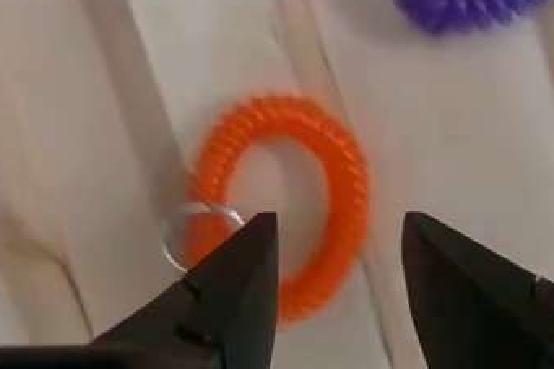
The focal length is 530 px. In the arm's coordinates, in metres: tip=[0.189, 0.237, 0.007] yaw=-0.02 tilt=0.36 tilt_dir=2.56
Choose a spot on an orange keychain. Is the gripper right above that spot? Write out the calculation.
Orange keychain: pixel (280, 116)
Spot straight below the gripper: (364, 211)
Offset right in the image: about -0.020 m
Offset up in the image: about 0.022 m
Image right, in the arm's axes = (cos(yaw), sin(yaw)) = (cos(-0.02), sin(-0.02)) = (1.000, -0.020)
Image up, in the arm's axes = (-sin(yaw), cos(yaw)) = (0.020, 1.000)
Move = offset right * image right + offset up * image up = -0.020 * (1.000, -0.020) + 0.022 * (0.020, 1.000) = (-0.020, 0.022) m
New position = tip + move = (0.189, 0.237) + (-0.020, 0.022) = (0.169, 0.259) m
Length of the move = sqrt((-0.020)^2 + 0.022^2) = 0.030 m
Lined up (within 0.02 m)? 0.030 >= 0.02, so no
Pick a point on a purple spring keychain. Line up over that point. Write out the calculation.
Purple spring keychain: pixel (468, 5)
Spot straight below the gripper: (364, 211)
Offset right in the image: about 0.021 m
Offset up in the image: about 0.046 m
Image right, in the arm's axes = (cos(yaw), sin(yaw)) = (cos(-0.02), sin(-0.02)) = (1.000, -0.020)
Image up, in the arm's axes = (-sin(yaw), cos(yaw)) = (0.020, 1.000)
Move = offset right * image right + offset up * image up = 0.021 * (1.000, -0.020) + 0.046 * (0.020, 1.000) = (0.022, 0.046) m
New position = tip + move = (0.189, 0.237) + (0.022, 0.046) = (0.211, 0.283) m
Length of the move = sqrt(0.022^2 + 0.046^2) = 0.051 m
Lined up already (within 0.02 m)? 0.051 >= 0.02, so no
